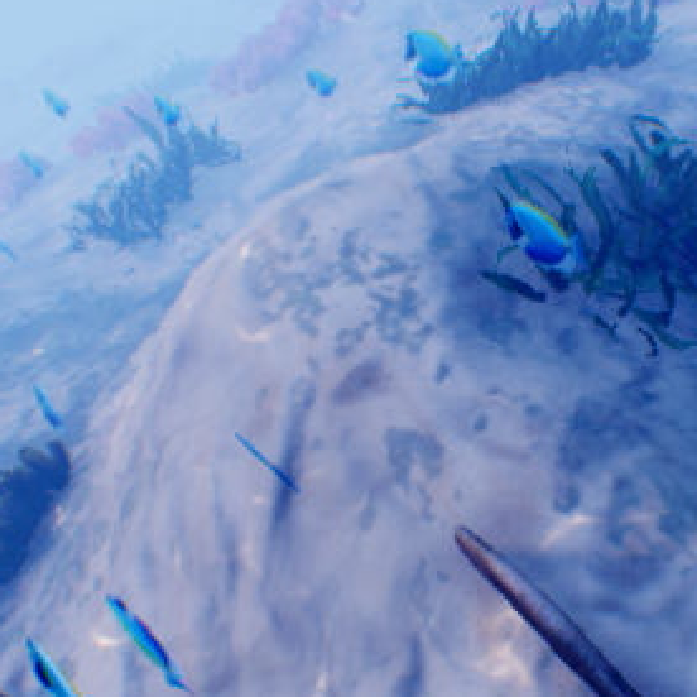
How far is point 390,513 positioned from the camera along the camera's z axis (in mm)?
5153

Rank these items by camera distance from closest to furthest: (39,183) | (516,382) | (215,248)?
(516,382), (215,248), (39,183)

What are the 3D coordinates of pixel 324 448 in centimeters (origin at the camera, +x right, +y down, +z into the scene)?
(-12, 69, 562)

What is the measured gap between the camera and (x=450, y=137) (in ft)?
31.2

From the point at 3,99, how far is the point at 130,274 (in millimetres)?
31852

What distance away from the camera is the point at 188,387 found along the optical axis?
6.71m

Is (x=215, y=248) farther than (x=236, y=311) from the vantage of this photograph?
Yes

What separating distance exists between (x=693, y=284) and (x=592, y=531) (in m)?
2.26

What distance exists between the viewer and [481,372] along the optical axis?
18.0 feet

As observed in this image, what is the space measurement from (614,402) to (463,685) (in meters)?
2.05

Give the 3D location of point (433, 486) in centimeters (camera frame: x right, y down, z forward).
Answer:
(56, 88, 508)

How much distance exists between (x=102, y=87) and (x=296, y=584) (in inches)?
1415

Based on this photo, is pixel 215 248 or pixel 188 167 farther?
pixel 188 167

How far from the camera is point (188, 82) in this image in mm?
31729

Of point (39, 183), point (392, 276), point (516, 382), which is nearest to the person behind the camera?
point (516, 382)

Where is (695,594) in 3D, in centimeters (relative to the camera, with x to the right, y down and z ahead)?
(193, 137, 416)

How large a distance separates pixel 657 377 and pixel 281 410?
267 cm

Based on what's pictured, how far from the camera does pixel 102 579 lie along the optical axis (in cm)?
673

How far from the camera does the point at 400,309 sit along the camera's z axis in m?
6.02

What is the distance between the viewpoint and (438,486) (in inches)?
199

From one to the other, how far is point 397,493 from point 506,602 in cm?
104

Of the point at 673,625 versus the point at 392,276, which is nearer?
the point at 673,625

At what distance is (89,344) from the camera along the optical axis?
11696 millimetres
